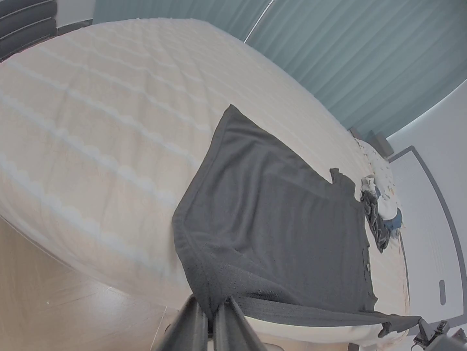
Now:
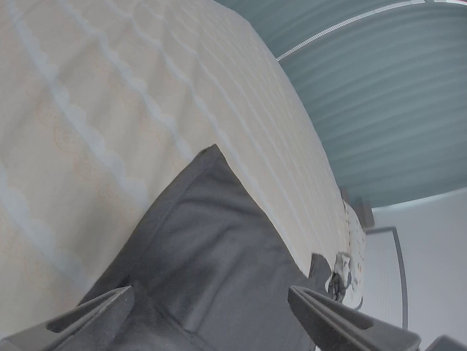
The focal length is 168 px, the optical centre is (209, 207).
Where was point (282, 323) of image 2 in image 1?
[321, 209]
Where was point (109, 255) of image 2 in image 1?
[204, 152]
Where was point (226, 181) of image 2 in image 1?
[243, 121]
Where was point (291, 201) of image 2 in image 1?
[294, 133]
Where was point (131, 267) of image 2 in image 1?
[215, 155]
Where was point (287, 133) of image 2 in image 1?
[274, 93]
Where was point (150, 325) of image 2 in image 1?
[233, 182]
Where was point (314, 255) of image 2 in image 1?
[331, 169]
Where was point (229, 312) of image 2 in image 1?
[275, 185]
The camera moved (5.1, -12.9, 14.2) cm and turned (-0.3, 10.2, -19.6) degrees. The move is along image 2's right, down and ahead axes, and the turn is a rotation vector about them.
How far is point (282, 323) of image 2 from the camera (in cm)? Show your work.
In image 1: (321, 209)
Lens distortion: too large to triangulate
Depth ≈ 25.0 cm
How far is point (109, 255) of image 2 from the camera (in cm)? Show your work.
In image 1: (204, 152)
Lens distortion: too large to triangulate
Depth ≈ 11.3 cm
